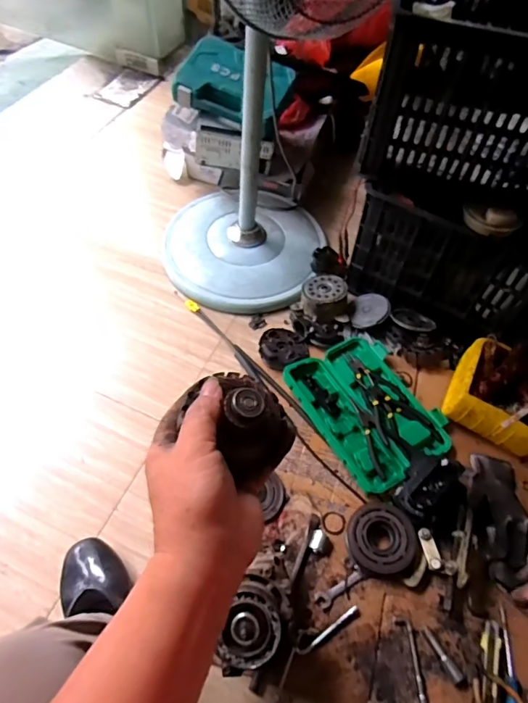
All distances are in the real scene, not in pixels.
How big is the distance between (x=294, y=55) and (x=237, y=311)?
714 mm

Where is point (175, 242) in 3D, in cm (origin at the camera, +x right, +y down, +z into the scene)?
(-21.8, -26.8, 119.1)

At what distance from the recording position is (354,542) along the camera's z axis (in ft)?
2.62

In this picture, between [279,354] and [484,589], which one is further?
[279,354]

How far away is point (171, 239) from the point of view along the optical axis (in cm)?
119.8

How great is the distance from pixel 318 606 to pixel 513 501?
0.39 m

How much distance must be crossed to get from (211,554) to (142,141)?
1484 millimetres

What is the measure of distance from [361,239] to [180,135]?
581 mm

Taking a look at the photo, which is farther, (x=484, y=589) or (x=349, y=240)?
(x=349, y=240)

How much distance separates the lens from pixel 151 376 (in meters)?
1.01

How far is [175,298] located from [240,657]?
0.75 meters

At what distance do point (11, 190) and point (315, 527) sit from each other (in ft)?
4.00

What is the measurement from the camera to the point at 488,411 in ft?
2.90

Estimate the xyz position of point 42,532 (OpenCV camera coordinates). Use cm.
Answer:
(-37.9, 31.0, 82.9)

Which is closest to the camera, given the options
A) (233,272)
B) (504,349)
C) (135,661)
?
(135,661)

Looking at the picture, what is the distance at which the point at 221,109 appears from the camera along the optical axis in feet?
3.63

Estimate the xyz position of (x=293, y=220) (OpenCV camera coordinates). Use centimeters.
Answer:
(7.5, -33.4, 123.5)

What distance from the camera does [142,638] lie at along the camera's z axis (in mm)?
258

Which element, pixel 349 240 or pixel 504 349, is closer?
pixel 504 349

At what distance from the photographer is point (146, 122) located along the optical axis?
1.55 meters

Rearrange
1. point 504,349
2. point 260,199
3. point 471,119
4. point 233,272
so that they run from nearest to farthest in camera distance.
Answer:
point 471,119 → point 504,349 → point 233,272 → point 260,199

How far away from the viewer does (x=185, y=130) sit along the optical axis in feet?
4.11

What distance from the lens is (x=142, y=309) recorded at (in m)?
1.11
